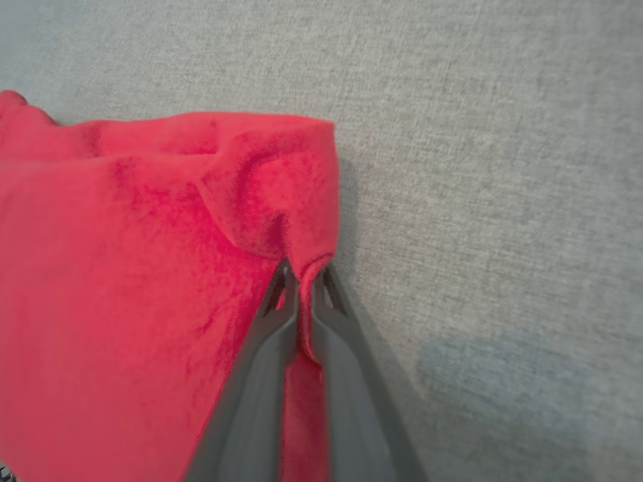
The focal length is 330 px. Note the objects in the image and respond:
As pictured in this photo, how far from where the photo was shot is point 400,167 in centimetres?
11.3

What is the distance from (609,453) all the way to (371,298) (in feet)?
0.227

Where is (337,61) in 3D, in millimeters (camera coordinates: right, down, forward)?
(6, -70, 128)

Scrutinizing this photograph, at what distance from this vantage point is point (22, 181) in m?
0.128

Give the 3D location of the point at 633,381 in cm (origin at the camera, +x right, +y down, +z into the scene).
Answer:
(7.6, 3.4, 8.4)

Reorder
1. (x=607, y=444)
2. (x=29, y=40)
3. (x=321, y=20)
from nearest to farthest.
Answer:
(x=607, y=444)
(x=321, y=20)
(x=29, y=40)

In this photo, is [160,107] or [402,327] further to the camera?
[160,107]

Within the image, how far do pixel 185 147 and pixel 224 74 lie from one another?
0.049 m

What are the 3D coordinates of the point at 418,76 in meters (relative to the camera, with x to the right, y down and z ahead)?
(0.033, -0.057, 0.117)

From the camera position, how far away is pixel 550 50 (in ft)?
0.345

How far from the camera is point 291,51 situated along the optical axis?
136 mm

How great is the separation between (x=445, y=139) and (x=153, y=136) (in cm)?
11.3

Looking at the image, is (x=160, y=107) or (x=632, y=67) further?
(x=160, y=107)

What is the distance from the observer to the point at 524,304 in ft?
0.310

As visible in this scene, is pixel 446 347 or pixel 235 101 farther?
pixel 235 101

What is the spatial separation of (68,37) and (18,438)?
0.243 meters

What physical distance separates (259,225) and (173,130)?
6.0 centimetres

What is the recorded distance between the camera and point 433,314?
101 mm

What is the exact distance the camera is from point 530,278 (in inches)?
3.75

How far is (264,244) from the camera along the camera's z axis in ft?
0.344

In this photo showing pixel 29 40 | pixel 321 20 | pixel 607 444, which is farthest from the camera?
pixel 29 40

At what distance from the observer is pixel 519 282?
96 mm

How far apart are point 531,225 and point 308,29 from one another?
11.3 cm
